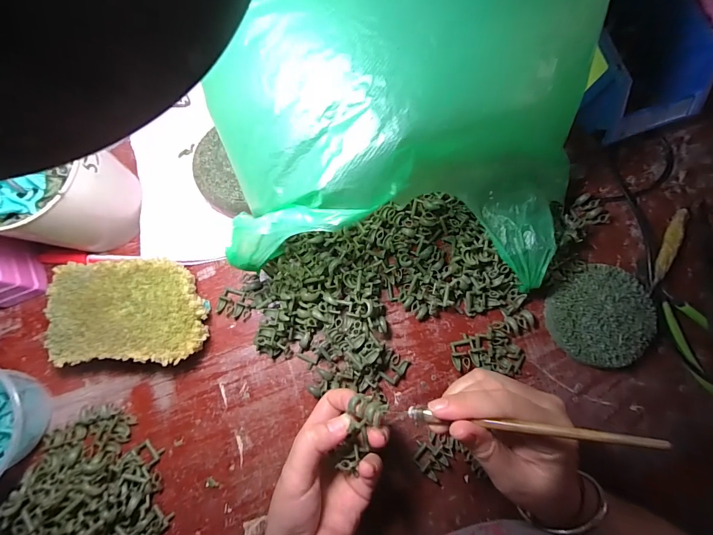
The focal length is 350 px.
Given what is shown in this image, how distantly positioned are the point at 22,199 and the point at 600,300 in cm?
51.0

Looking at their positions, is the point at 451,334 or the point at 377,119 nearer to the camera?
the point at 377,119

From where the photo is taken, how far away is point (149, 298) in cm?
32.5

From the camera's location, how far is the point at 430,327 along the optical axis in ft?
1.216

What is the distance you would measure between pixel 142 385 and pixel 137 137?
0.266 m

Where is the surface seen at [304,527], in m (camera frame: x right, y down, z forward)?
(-0.037, 0.187, 0.252)

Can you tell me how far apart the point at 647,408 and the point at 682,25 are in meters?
0.420

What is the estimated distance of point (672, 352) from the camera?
372mm

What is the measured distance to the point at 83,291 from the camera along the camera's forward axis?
325mm

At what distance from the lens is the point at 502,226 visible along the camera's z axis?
0.332m

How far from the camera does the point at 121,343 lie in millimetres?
314

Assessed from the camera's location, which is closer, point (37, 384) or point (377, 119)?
point (377, 119)

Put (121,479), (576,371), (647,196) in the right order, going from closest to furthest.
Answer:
(121,479)
(576,371)
(647,196)

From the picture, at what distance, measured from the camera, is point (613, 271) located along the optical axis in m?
0.370

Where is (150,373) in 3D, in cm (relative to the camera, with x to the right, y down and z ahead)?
(-20.6, 10.6, 35.2)

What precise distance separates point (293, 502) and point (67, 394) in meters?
0.264

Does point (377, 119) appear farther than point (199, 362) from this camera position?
No

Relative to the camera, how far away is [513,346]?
365 mm

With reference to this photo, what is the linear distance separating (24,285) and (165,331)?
5.77 inches

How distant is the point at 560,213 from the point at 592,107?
12.5cm

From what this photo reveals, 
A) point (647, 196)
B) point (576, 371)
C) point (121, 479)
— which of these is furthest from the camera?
point (647, 196)

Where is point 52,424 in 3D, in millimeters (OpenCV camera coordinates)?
(-290, 150, 335)

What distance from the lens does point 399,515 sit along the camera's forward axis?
33.3 cm
